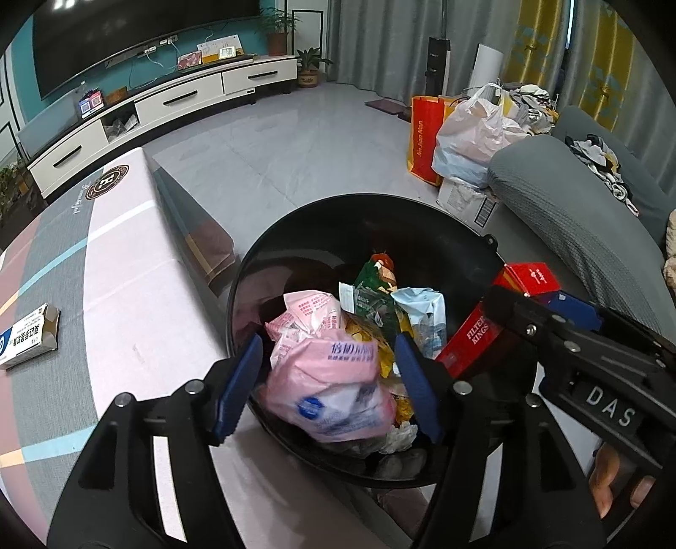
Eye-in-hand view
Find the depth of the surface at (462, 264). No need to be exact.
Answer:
0.2 m
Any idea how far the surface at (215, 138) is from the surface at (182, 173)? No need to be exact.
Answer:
0.4 m
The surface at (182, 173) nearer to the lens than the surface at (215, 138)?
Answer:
yes
